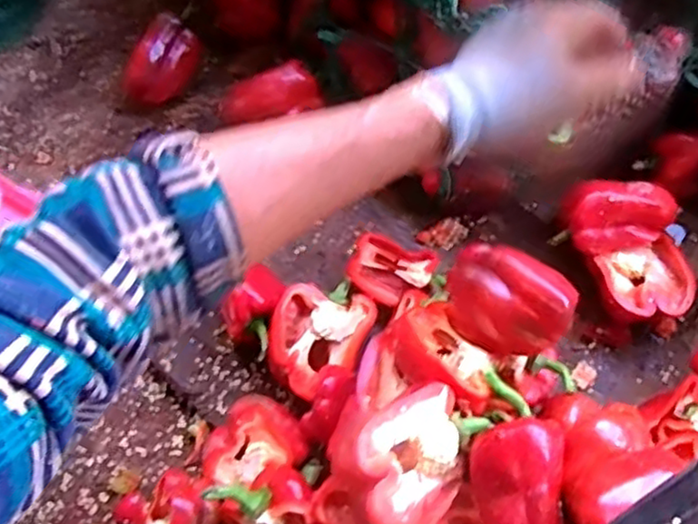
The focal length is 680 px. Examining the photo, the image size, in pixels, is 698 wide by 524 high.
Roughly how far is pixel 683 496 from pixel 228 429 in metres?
0.391

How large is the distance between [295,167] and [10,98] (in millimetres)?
644

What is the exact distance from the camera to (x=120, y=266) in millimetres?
304

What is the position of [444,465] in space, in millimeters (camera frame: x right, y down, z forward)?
(74, 157, 512)

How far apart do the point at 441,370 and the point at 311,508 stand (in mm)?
149

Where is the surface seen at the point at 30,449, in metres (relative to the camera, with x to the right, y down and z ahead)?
(-0.115, 0.068, 0.254)

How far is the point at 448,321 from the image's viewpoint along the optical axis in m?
0.585

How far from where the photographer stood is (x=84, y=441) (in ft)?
2.329

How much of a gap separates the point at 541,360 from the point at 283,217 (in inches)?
12.82

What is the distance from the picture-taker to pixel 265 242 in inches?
13.79

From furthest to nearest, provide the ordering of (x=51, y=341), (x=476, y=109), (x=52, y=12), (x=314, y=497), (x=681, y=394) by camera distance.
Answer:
(x=52, y=12)
(x=681, y=394)
(x=314, y=497)
(x=476, y=109)
(x=51, y=341)

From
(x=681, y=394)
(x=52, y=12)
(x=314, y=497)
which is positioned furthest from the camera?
(x=52, y=12)

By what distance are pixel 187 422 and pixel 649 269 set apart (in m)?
0.487

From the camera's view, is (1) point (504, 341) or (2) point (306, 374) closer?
(1) point (504, 341)

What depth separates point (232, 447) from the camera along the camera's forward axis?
0.621 m

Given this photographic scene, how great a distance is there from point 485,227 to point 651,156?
0.607 feet

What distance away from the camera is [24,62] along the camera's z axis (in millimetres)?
860

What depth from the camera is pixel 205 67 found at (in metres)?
0.802

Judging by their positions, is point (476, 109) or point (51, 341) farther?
point (476, 109)

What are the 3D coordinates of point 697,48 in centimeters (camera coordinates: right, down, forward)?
(30.7, -18.7, 58.4)

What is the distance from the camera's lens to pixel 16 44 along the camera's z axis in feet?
2.836

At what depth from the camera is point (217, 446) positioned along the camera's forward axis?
0.631 metres

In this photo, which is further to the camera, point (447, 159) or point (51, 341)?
point (447, 159)
